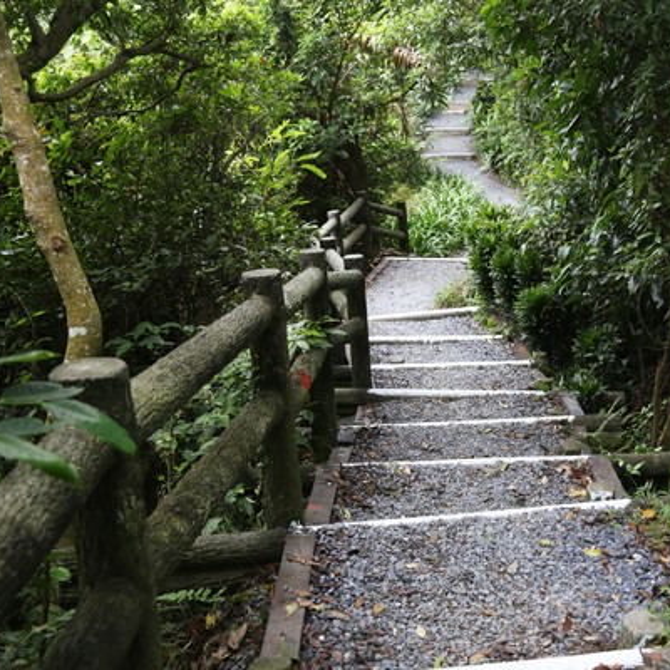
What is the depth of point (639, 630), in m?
2.482
